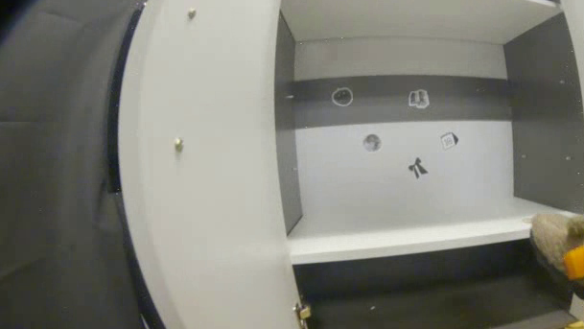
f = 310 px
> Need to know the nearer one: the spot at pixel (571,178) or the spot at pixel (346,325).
spot at pixel (571,178)
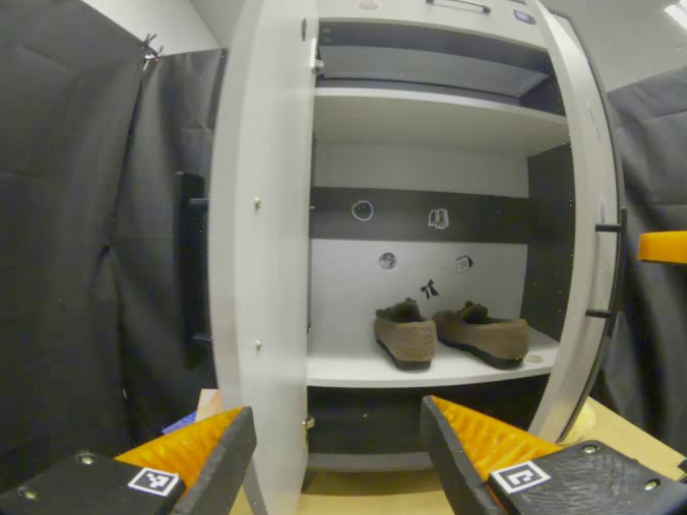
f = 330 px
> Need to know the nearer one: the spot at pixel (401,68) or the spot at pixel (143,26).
spot at pixel (401,68)
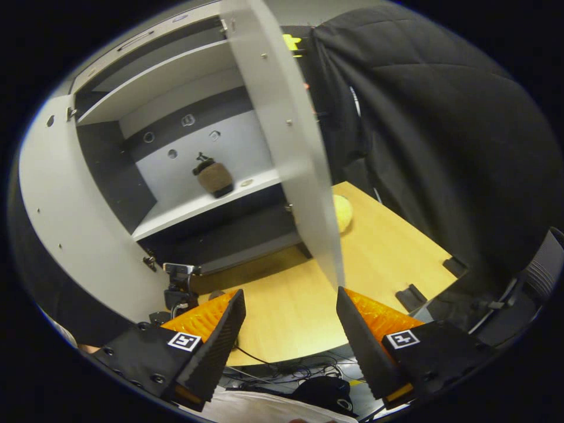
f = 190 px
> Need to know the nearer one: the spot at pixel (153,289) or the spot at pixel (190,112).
spot at pixel (153,289)
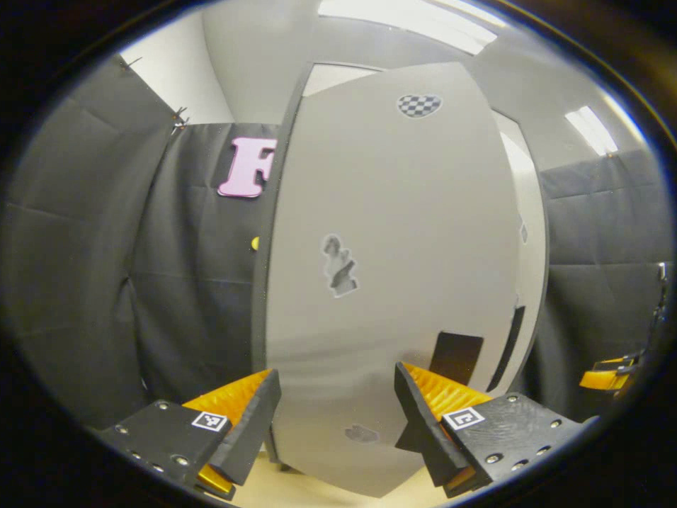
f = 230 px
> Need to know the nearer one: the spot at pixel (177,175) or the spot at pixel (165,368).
spot at pixel (165,368)
